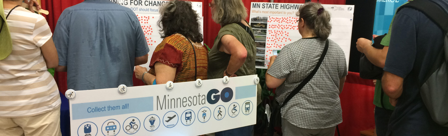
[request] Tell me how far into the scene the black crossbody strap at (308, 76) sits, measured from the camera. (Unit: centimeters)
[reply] That's 225.1 cm.
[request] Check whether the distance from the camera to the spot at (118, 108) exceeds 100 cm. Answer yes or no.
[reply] yes
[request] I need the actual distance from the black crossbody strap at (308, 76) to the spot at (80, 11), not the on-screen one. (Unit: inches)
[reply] About 61.9 in, straight-line.
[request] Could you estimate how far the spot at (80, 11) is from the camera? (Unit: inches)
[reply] Roughly 84.4 in from the viewpoint.
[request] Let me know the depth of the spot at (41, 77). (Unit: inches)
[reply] About 77.1 in.
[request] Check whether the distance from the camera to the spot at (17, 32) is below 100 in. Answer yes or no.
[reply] yes
